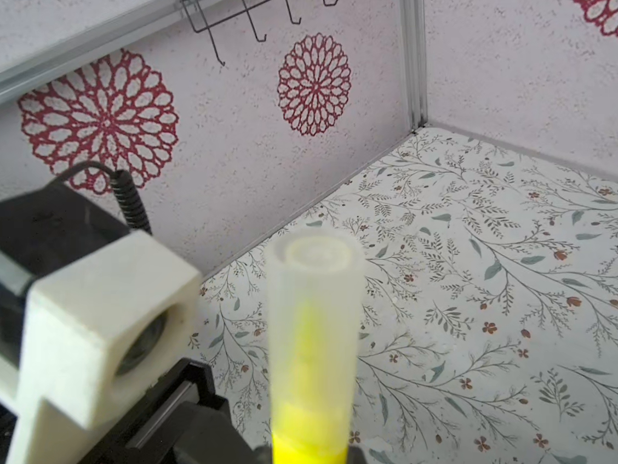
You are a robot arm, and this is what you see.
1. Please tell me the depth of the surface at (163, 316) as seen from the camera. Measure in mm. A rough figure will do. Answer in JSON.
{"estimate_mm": 84}
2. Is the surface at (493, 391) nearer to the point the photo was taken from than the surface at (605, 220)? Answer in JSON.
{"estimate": true}
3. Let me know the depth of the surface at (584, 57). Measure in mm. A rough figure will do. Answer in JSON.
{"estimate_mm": 567}
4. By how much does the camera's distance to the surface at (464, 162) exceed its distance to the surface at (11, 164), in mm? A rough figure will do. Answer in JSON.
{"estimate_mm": 192}
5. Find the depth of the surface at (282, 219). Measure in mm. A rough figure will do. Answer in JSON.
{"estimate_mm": 809}
